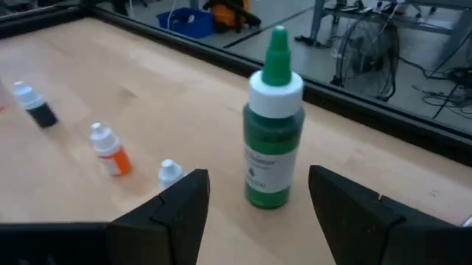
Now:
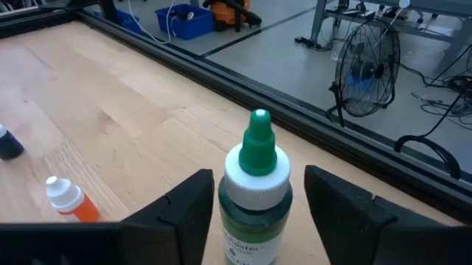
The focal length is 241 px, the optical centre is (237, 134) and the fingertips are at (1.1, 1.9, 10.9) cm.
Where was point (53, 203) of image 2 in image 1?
[96, 147]
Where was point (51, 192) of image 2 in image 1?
[96, 136]
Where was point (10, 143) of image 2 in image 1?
[49, 111]
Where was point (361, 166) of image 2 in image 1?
[369, 124]
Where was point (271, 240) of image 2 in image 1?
[286, 153]
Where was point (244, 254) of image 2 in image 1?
[262, 170]
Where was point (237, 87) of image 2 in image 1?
[246, 62]
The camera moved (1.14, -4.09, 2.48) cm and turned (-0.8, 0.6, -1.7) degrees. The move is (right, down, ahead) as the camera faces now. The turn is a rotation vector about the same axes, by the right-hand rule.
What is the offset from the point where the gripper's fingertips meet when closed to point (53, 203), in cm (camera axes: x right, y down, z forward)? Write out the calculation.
Match in image 1: (96, 147)
Lens distortion: small
Corrected for the turn = (96, 147) rotated by (0.8, -0.6, 1.7) degrees = (92, 139)
Parallax in y = 139 − 203 = -64 px
Pixels from centre = 139 − 134 = 5 px
Depth = (focal length × move down − pixels from centre × move ahead) ÷ parallax = (241 × (-4.09) − 5 × 2.48) ÷ (-64) = (-985.69 − 12.4) ÷ (-64) = -998.09 ÷ (-64) = 15.6 cm
Right of the camera ≈ -12.1 cm
Down from the camera ≈ 4.6 cm
Offset = (right, down, depth) − fingertips = (-12.1, 4.6, 15.6) − (1.1, 1.9, 10.9) = (-13.2, 2.7, 4.7) cm
If I closed now, would that point be between the fingertips? no
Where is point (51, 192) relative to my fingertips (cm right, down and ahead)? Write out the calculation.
Match in image 1: (96, 136)
Lens distortion: small
Corrected for the turn = (96, 136) rotated by (0.8, -0.6, 1.7) degrees = (93, 128)
Parallax in y = 128 − 192 = -64 px
Pixels from centre = 128 − 134 = -6 px
Depth = (focal length × move down − pixels from centre × move ahead) ÷ parallax = (241 × (-4.09) − (-6) × 2.48) ÷ (-64) = (-985.69 − (-14.88)) ÷ (-64) = -970.81 ÷ (-64) = 15.2 cm
Right of the camera ≈ -12.0 cm
Down from the camera ≈ 3.7 cm
Offset = (right, down, depth) − fingertips = (-12.0, 3.7, 15.2) − (1.1, 1.9, 10.9) = (-13.1, 1.8, 4.3) cm
If I closed now, would that point be between the fingertips? no
